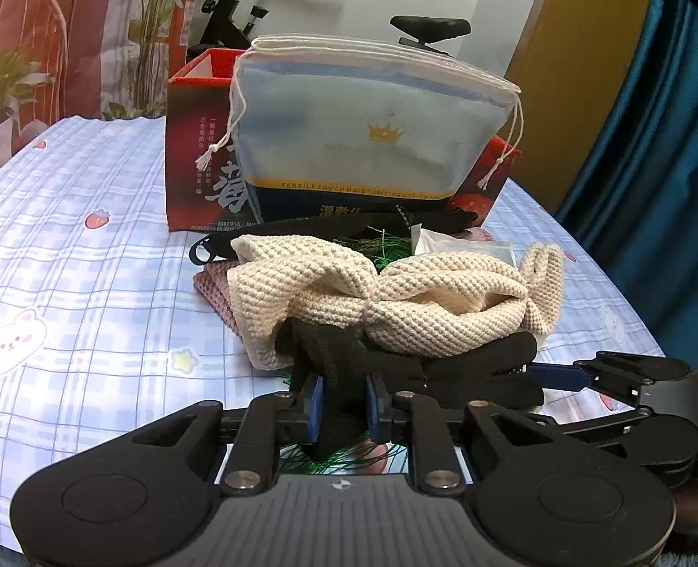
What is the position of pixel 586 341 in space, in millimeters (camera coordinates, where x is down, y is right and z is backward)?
(61, 263, -304)

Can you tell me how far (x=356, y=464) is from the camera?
16.3 cm

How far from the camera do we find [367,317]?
6.96 inches

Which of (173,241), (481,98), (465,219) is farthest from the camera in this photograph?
(465,219)

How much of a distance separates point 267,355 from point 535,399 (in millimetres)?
185

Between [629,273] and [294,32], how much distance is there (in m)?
1.341

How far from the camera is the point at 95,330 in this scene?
0.566 ft

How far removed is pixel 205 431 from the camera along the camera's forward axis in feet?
0.246

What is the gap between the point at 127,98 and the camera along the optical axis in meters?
0.609

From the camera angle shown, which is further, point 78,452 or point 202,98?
point 202,98

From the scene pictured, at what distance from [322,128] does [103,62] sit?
0.689 metres

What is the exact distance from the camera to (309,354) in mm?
151

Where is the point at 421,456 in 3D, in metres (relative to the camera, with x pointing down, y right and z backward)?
(0.038, 0.016, -0.066)

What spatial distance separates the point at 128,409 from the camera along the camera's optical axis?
147mm

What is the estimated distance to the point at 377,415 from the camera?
0.323 ft

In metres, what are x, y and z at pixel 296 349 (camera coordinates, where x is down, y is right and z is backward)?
(0.031, -0.025, -0.157)

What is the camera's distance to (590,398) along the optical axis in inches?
9.45

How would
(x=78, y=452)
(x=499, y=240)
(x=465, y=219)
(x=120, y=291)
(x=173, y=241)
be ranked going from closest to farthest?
1. (x=78, y=452)
2. (x=120, y=291)
3. (x=173, y=241)
4. (x=465, y=219)
5. (x=499, y=240)

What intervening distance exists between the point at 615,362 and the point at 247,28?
1204 mm

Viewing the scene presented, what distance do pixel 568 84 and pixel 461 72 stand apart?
0.769 metres

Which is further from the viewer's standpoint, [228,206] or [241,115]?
[228,206]

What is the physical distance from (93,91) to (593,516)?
0.853 m

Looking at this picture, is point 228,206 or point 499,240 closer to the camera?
point 228,206
